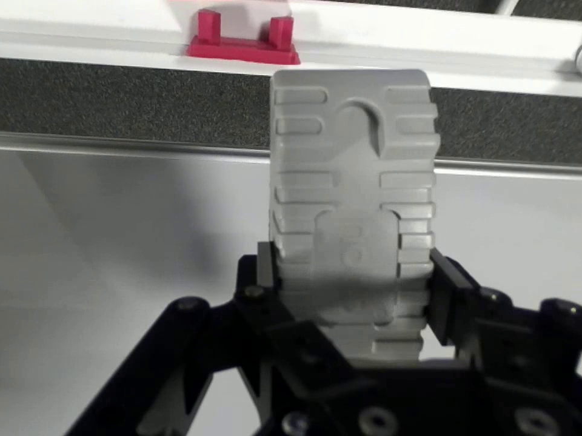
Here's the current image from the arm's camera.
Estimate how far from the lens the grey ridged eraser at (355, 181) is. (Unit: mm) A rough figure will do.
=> 146 millimeters.
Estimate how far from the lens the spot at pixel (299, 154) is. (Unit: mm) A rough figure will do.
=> 143 millimeters.
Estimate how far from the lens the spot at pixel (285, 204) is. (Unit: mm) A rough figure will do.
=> 145 millimeters.
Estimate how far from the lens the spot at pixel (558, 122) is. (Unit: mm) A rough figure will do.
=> 1623 millimeters.
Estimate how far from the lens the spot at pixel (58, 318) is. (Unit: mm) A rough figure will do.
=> 447 millimeters.
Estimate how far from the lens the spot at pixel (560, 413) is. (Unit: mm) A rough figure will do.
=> 79 millimeters.
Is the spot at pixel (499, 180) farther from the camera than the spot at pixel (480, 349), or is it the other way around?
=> The spot at pixel (499, 180).
